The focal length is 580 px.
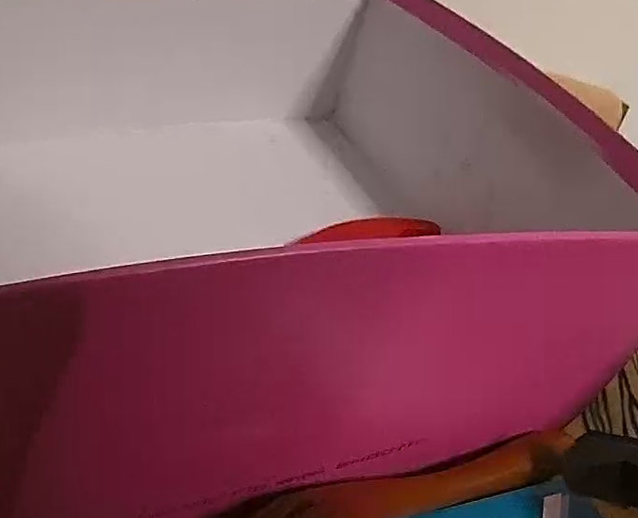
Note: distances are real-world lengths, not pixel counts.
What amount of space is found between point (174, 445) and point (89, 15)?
237mm

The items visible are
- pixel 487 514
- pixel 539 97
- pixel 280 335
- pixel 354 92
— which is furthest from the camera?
pixel 354 92

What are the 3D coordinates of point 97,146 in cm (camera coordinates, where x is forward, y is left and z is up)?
(29.1, 11.5, 6.4)

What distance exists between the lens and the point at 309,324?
0.094 m

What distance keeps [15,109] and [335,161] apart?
176 millimetres

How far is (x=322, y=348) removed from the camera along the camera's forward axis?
10.0cm

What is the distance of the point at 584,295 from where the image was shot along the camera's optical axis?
13.0cm

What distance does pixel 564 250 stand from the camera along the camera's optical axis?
112mm

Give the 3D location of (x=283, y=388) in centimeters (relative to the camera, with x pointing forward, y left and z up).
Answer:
(10.4, 0.7, -2.4)

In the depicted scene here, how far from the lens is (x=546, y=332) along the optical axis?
0.136 meters

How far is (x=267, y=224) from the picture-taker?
0.265 m

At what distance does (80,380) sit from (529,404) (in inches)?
5.40

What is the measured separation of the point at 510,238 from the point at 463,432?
0.261 ft

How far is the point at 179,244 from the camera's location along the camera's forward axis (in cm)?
24.2

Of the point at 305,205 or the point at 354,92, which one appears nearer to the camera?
the point at 305,205

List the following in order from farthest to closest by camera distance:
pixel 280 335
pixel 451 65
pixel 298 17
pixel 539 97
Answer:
pixel 298 17 → pixel 451 65 → pixel 539 97 → pixel 280 335

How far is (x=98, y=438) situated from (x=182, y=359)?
0.074ft

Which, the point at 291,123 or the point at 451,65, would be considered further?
the point at 291,123

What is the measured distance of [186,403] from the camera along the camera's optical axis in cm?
9.5

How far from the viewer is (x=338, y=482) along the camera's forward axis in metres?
0.143

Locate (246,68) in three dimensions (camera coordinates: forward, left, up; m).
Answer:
(0.314, 0.039, 0.109)

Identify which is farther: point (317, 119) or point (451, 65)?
point (317, 119)

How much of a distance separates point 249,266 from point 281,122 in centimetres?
28.1
